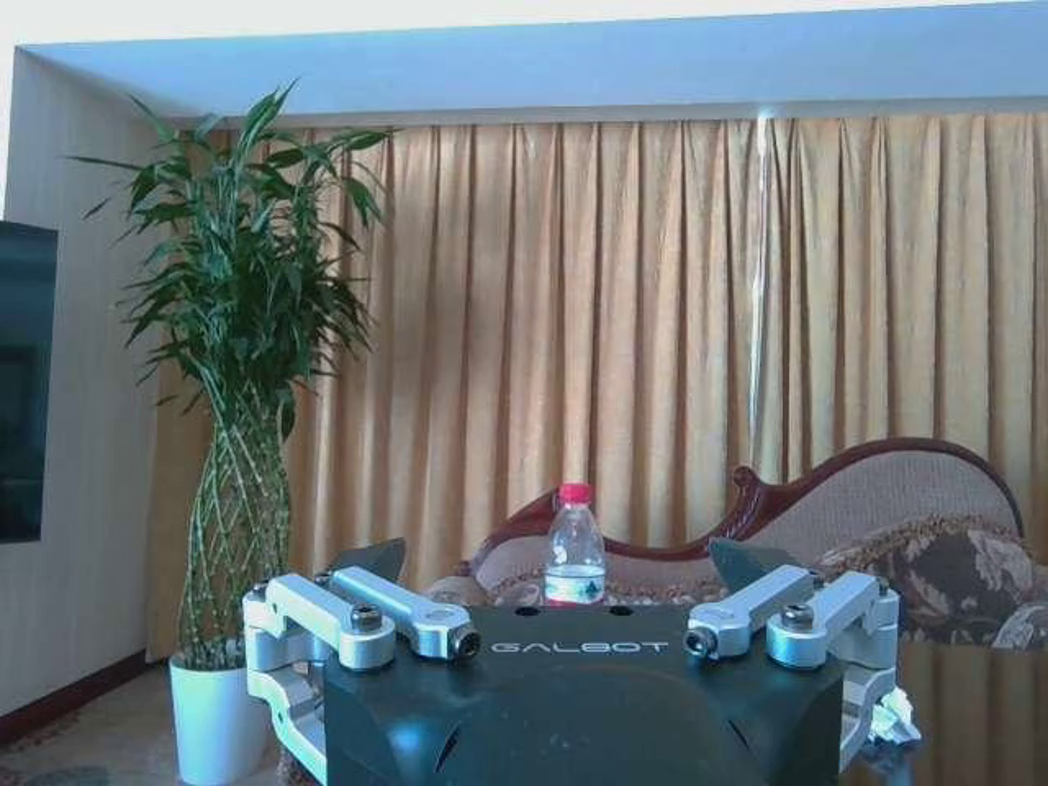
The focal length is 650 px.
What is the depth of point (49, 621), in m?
2.278
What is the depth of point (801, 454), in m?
2.561
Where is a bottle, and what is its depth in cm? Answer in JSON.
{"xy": [573, 546], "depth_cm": 66.1}
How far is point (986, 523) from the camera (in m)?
1.712
